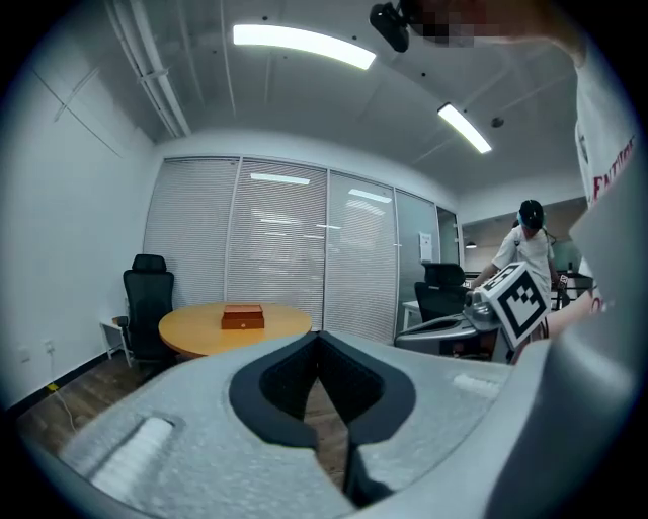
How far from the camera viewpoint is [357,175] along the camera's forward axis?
196.2 centimetres

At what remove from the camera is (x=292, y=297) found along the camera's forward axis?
1649 millimetres

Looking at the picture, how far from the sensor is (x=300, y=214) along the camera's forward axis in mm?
1724

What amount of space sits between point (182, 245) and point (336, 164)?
2.148 m

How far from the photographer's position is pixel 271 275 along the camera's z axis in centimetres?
159.7

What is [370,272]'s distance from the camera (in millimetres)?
1949

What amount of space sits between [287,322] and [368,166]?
2314 millimetres

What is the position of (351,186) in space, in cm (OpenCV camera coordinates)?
(39.3, -98.1, 195.0)

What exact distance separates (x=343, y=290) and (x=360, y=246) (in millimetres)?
598

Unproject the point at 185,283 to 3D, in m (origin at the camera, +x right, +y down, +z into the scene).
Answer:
(-1.477, 0.274, 1.312)

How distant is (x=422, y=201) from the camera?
236.8cm

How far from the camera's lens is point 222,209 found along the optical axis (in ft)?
4.817

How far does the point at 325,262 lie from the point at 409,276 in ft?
4.493

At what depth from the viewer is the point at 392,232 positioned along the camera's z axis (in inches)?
82.66

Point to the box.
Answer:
(244, 317)

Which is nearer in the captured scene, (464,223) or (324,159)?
(324,159)

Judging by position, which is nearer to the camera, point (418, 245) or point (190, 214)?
point (190, 214)

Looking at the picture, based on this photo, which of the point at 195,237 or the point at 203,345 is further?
the point at 195,237
